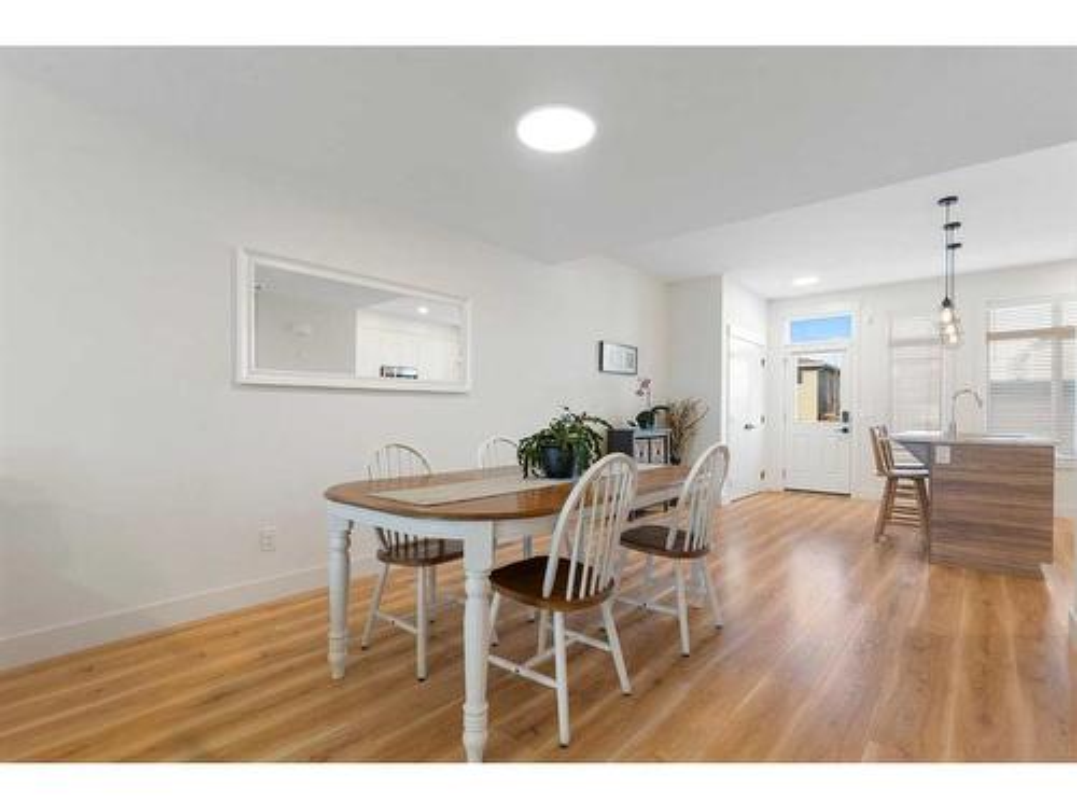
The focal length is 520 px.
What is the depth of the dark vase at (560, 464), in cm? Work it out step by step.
Edge pixels: (558, 446), (558, 479)
Actual size ≈ 15.0 cm
Size in the image = 479 - 446 = 33 px
Distance from the camera = focal length · actual size / size in the image = 520 · 15.0 / 33 = 236.4 cm
